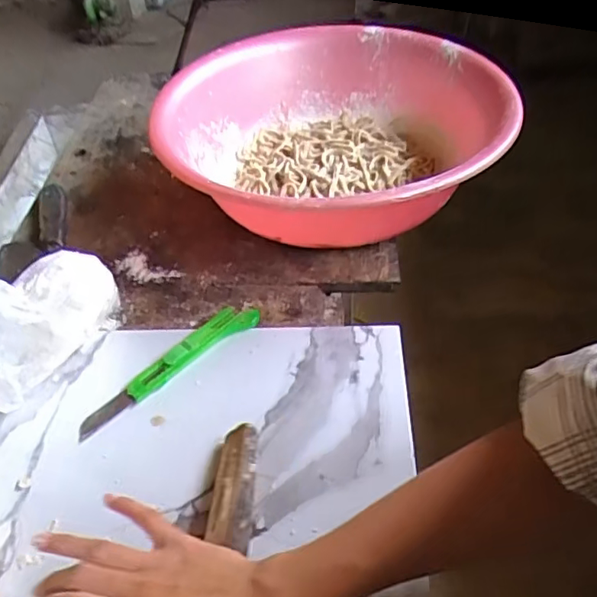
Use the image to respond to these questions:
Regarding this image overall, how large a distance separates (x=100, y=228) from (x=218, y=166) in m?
0.17

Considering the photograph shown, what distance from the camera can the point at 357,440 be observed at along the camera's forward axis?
47.6 centimetres

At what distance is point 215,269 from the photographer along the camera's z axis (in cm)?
64.2

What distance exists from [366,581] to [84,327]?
35.3 cm

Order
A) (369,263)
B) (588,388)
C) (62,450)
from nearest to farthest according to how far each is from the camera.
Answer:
(588,388), (62,450), (369,263)

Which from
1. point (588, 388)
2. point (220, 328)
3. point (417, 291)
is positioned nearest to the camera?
point (588, 388)

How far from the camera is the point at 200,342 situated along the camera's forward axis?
547 millimetres

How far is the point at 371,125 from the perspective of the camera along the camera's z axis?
81.0cm

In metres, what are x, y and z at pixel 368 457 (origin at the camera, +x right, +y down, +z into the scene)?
(0.057, 0.129, 0.464)

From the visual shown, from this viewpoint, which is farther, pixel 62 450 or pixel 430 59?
pixel 430 59

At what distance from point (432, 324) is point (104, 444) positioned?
1.23 m

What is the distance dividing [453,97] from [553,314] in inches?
46.21

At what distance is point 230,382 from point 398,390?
0.495 feet

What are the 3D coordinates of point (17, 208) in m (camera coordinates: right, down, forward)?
(-0.998, -0.322, 2.037)

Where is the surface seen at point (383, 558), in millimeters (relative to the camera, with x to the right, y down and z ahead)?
(50, 154, 339)

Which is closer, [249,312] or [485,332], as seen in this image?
[249,312]

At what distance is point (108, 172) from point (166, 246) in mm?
196

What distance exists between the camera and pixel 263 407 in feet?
1.70

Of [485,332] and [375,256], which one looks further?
[485,332]

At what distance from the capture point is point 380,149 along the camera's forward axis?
0.75 m

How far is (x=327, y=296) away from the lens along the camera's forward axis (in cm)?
62.0

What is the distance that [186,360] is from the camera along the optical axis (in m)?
0.53

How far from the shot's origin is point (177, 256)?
2.153 feet
